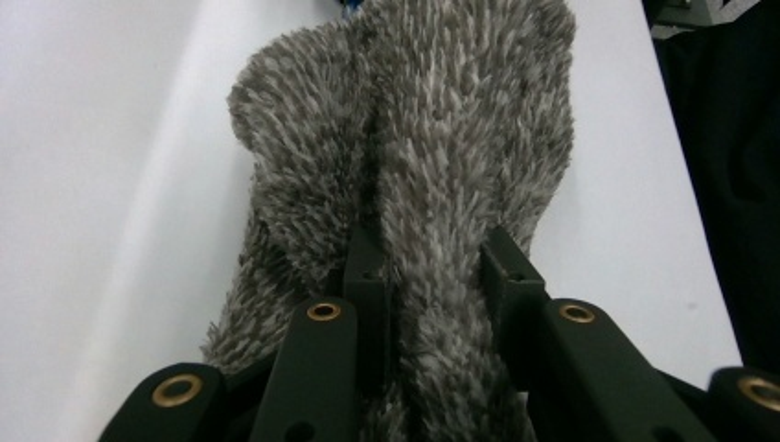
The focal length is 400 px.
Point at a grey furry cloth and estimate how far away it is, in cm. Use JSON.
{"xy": [401, 111], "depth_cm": 8.4}
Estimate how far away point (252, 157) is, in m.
0.150
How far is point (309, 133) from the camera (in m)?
0.092
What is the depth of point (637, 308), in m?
0.142
